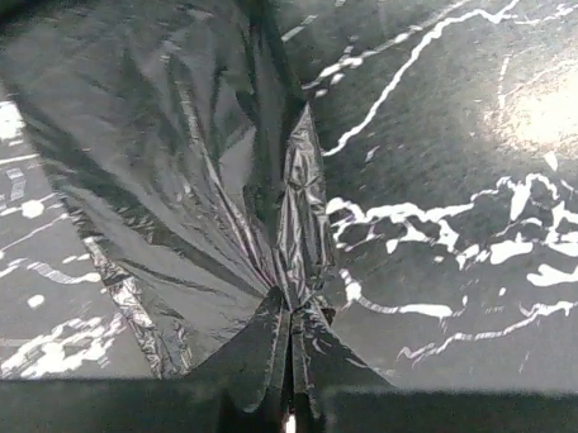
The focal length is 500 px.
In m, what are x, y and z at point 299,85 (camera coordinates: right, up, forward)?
(0.004, 0.044, 0.170)

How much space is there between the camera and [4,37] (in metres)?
0.185

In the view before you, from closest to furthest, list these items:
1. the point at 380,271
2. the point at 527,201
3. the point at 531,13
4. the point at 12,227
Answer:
the point at 531,13 → the point at 527,201 → the point at 380,271 → the point at 12,227

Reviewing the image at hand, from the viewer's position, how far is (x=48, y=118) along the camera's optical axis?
0.196 metres

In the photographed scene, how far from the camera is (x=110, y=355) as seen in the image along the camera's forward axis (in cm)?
23.8

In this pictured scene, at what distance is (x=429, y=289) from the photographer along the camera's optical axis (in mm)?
193

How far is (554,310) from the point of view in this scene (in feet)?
0.611

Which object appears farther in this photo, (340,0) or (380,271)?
(380,271)

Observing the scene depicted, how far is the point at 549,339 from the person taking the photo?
191 mm

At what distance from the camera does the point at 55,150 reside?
0.200 metres

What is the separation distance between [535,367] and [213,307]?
0.134 meters

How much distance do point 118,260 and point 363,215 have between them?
104 millimetres

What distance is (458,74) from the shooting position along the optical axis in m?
0.161

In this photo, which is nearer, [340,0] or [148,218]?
[340,0]

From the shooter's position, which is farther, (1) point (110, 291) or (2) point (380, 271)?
(1) point (110, 291)

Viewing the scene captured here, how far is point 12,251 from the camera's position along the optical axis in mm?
225

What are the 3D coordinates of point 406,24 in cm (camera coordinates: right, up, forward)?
(3.7, 6.1, 15.9)

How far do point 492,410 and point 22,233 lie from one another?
0.753 ft

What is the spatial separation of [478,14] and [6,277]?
226 millimetres

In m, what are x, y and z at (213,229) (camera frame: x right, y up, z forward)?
(-0.028, -0.005, 0.187)

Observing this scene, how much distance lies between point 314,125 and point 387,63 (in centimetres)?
3.2

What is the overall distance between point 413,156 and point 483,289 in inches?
2.37

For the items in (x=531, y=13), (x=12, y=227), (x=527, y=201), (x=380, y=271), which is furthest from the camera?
(x=12, y=227)
